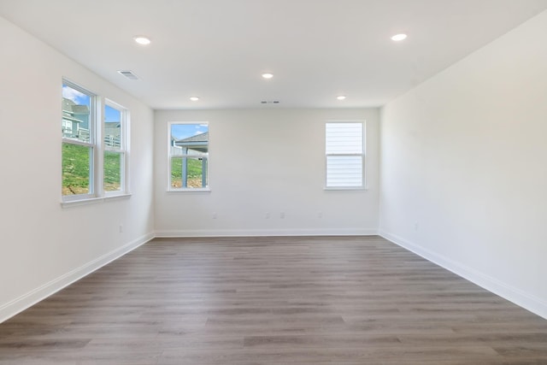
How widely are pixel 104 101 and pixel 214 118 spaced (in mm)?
2180

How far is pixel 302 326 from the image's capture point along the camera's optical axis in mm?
2342

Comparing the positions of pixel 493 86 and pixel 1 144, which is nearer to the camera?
pixel 1 144

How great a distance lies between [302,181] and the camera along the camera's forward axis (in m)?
5.96

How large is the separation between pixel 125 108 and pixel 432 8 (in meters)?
4.37

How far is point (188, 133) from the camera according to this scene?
6.02 meters

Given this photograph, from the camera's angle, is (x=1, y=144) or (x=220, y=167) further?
(x=220, y=167)

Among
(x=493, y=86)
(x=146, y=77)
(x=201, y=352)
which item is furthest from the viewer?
(x=146, y=77)

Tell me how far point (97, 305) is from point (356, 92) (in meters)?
4.47

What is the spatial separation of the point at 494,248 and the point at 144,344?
3.36 meters

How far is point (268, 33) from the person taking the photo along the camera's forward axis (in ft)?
9.07

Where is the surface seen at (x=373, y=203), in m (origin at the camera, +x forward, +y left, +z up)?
(5.99, -2.03, -0.42)

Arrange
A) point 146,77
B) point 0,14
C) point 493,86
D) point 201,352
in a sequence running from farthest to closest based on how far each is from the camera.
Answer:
1. point 146,77
2. point 493,86
3. point 0,14
4. point 201,352

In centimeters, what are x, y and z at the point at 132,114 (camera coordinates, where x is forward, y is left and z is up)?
(496, 238, 114)

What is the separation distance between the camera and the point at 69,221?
333 cm

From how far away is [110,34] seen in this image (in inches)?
109

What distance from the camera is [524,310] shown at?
2.61 meters

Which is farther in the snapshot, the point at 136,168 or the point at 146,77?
the point at 136,168

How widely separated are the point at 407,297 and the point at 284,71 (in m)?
2.95

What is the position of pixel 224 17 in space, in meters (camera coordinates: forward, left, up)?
(2.49, 0.42, 1.40)

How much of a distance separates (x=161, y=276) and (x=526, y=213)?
387cm

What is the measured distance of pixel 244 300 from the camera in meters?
2.85

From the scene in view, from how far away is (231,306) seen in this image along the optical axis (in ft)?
8.91
